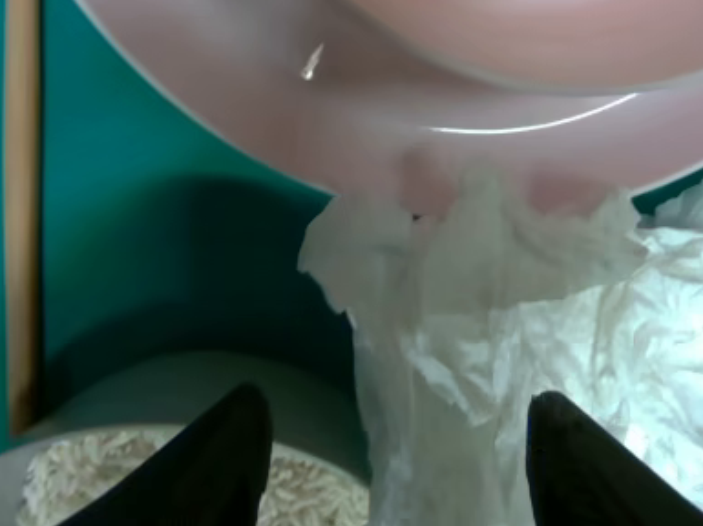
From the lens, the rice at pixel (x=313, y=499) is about 152 mm away.
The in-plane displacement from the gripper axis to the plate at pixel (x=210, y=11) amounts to 38 mm left and 55 mm up.
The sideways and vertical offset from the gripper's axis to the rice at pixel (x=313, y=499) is 22 mm left and 63 mm down.
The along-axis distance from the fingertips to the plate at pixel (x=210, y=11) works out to 55 mm.
